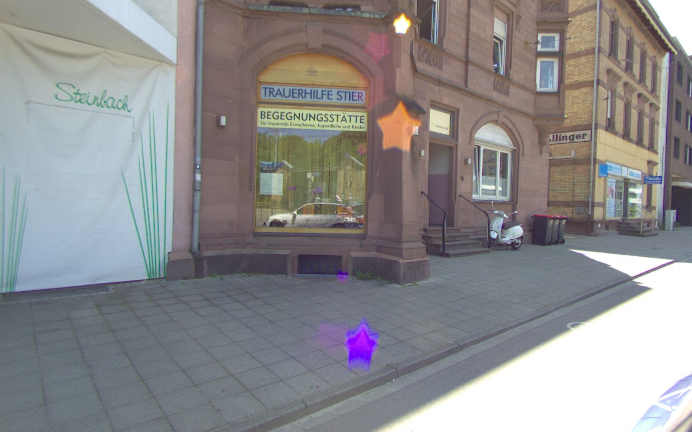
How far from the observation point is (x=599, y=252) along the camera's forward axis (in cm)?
1233

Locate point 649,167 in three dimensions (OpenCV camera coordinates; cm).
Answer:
(2015, -312, 2585)

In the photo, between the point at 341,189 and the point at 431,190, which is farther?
the point at 431,190

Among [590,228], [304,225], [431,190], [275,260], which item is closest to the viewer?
[275,260]

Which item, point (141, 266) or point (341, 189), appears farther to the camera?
point (341, 189)

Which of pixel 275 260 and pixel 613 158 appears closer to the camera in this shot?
pixel 275 260

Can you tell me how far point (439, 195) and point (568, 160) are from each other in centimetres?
1238

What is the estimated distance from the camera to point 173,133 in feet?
20.4

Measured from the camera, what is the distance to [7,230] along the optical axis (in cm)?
501

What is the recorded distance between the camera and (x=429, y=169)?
12.1 meters

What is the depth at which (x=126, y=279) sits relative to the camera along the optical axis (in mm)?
5889

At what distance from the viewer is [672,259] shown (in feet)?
37.4

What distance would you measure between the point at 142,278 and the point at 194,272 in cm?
74

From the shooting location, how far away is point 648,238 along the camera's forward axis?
18.7 metres

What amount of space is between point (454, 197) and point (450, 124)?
6.70ft

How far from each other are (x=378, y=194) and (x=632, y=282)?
227 inches

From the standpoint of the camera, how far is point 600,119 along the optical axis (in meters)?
19.3

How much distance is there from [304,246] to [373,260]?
1276 mm

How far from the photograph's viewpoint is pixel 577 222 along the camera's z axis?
65.6ft

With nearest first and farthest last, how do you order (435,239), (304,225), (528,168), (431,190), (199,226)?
1. (199,226)
2. (304,225)
3. (435,239)
4. (431,190)
5. (528,168)

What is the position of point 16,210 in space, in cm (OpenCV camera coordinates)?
(-420, -7, 505)

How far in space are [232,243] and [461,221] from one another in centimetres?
710

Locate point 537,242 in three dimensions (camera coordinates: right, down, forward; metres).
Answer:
(6.85, 0.92, 14.04)
